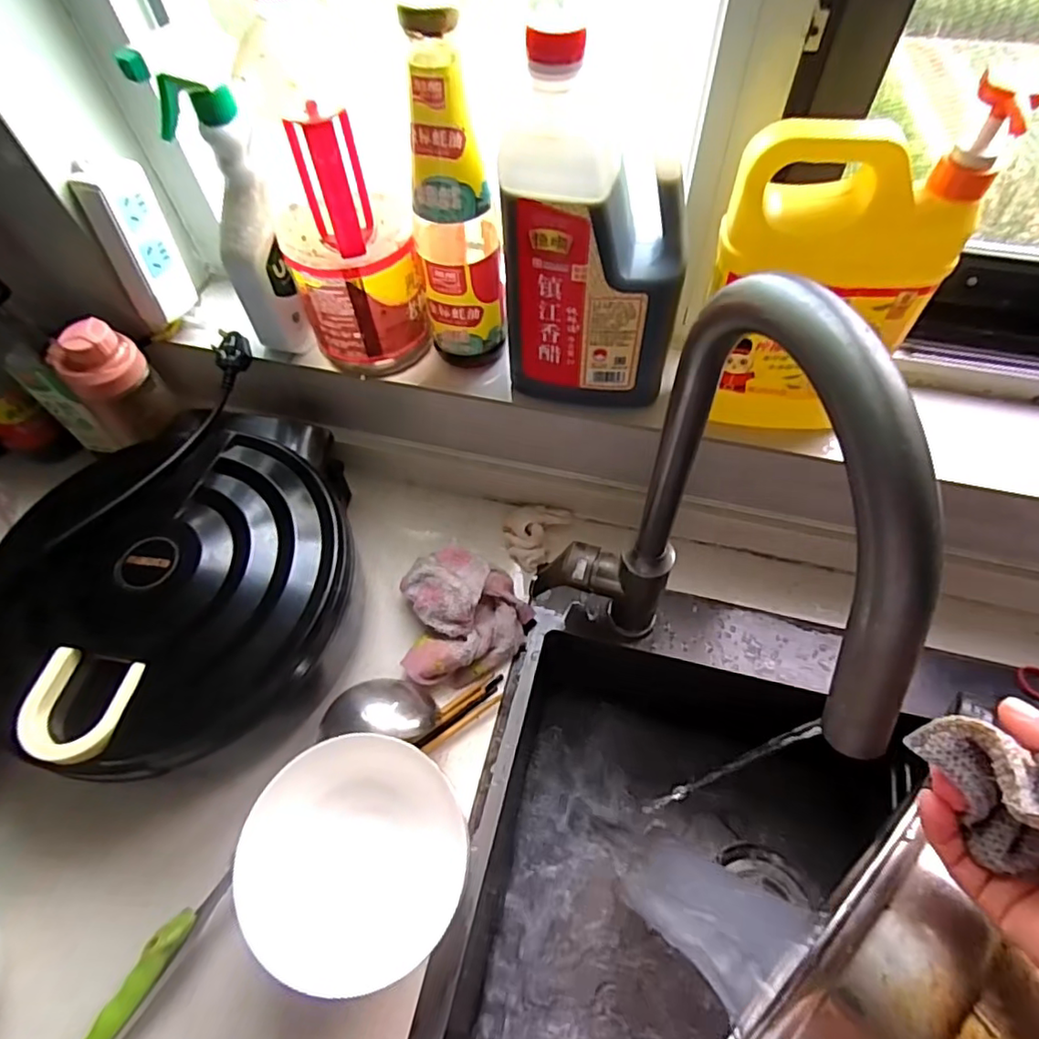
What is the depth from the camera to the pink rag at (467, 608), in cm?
53.7
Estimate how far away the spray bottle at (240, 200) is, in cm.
47.8
